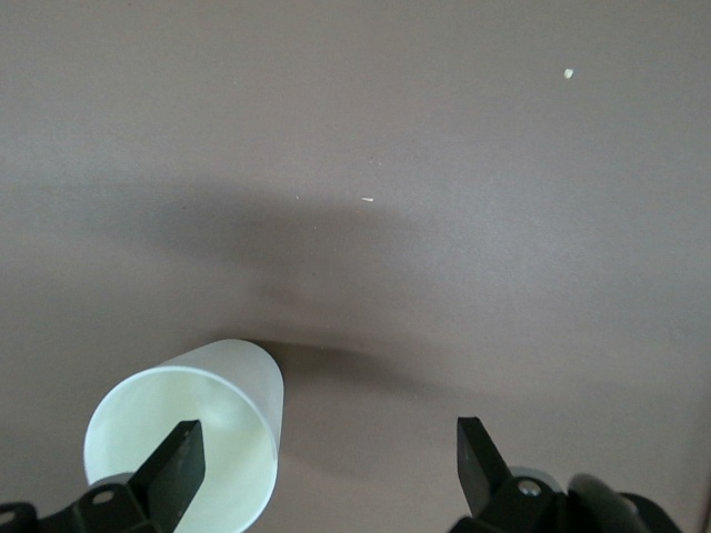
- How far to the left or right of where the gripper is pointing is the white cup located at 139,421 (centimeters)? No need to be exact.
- Maybe 9 cm left.
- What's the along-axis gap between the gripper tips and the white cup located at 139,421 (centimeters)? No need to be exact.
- Something like 4 cm.
